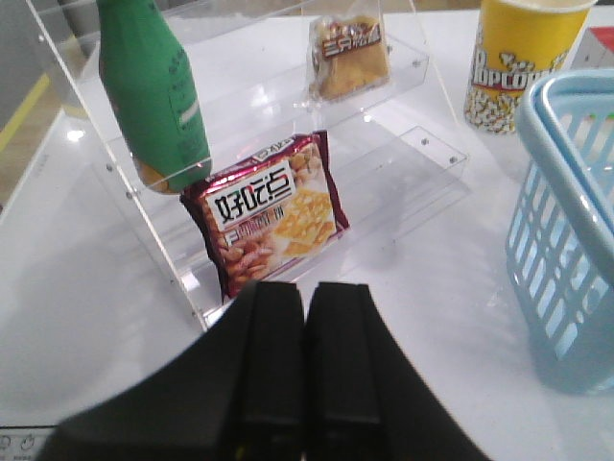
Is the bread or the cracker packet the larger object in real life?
The cracker packet.
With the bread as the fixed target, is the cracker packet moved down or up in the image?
Up.
